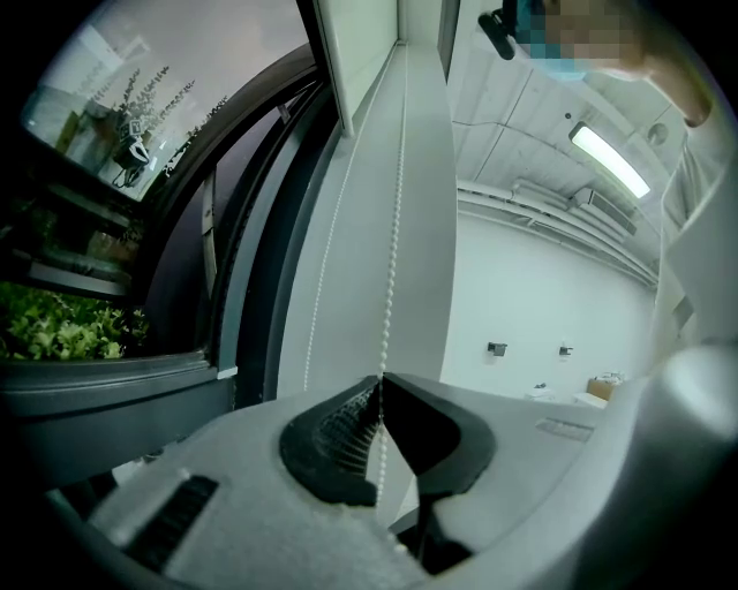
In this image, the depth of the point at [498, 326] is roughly 1.6 meters.
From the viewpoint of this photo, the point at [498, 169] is 1.3 meters away.
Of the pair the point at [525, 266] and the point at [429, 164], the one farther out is the point at [525, 266].
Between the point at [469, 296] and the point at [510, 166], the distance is 1.4 meters.
